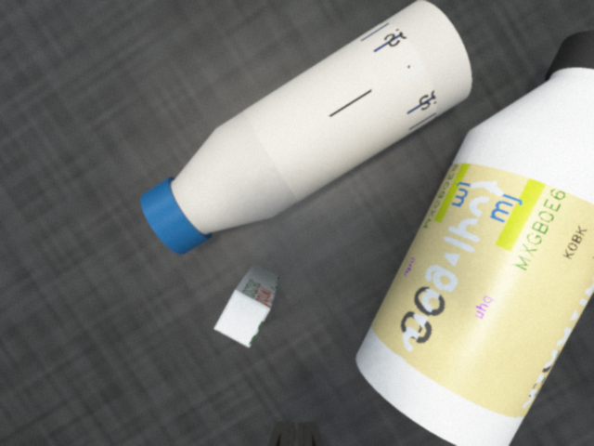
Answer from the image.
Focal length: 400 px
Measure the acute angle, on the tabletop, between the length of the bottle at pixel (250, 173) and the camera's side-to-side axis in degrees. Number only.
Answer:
32
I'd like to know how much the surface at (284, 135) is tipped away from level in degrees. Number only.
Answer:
5
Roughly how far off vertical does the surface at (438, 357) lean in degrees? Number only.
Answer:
58
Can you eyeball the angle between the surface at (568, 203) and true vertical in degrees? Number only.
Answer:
81
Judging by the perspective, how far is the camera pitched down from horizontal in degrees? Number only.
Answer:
85
